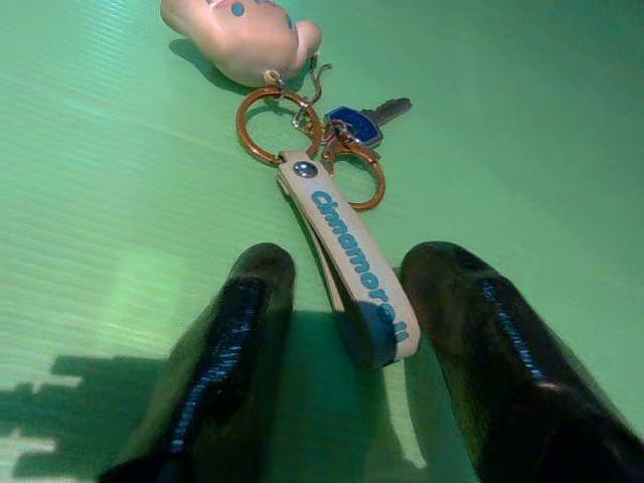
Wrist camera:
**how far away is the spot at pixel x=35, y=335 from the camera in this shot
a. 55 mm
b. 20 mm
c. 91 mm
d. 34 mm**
c

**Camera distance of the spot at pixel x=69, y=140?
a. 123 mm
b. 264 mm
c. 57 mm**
a

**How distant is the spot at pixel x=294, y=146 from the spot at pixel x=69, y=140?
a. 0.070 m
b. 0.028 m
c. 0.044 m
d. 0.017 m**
a

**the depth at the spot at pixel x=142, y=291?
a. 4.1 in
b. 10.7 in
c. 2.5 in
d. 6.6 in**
a

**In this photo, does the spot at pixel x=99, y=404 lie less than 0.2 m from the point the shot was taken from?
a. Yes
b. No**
a

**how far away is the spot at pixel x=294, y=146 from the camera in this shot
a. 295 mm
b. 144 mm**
b

